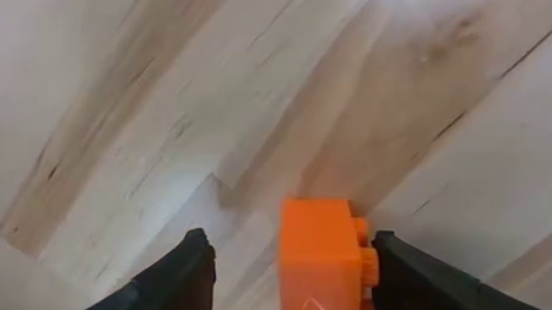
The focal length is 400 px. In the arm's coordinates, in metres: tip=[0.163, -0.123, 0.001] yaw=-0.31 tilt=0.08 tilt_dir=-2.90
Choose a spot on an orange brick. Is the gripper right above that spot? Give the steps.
Orange brick: pixel (322, 276)
Spot straight below the gripper: (294, 248)
Error right in the picture ≈ 0.006 m
Error up in the picture ≈ 0.005 m, after correcting for the viewing angle (in raw pixels, the point is below the landing spot)
Picture right, in the arm's axes = (cos(yaw), sin(yaw)) = (cos(-0.31), sin(-0.31)) = (0.952, -0.305)
Picture up, in the arm's axes = (-sin(yaw), cos(yaw)) = (0.305, 0.952)
Move = error right × picture right + error up × picture up = 0.006 × (0.952, -0.305) + 0.005 × (0.305, 0.952) = (0.007, 0.003) m
Target = tip + move = (0.163, -0.123) + (0.007, 0.003) = (0.170, -0.120) m
Length of the move = √(0.007² + 0.003²) = 0.008 m
Lined up (within 0.02 m)? 0.008 < 0.02, so yes
